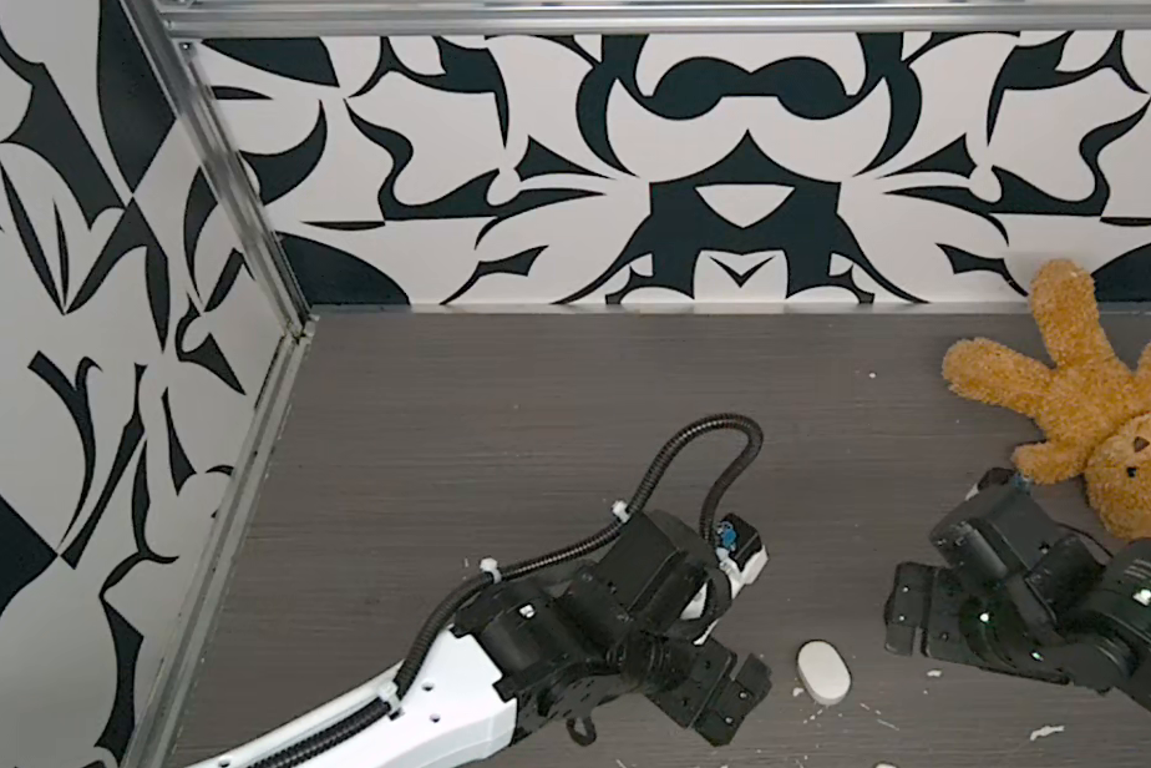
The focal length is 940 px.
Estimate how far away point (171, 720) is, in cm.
91.6
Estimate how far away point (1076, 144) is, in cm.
110.9
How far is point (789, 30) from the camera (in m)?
0.99
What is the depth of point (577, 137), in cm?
109.1
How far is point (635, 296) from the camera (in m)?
1.27
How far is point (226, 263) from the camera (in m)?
1.14
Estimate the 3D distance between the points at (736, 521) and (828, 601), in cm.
32.5
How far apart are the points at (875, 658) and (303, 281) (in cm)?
87.0
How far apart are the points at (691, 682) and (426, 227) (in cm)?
74.2
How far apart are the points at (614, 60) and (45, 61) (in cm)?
52.2
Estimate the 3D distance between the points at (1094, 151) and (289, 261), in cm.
100.8
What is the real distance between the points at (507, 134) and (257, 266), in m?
0.38
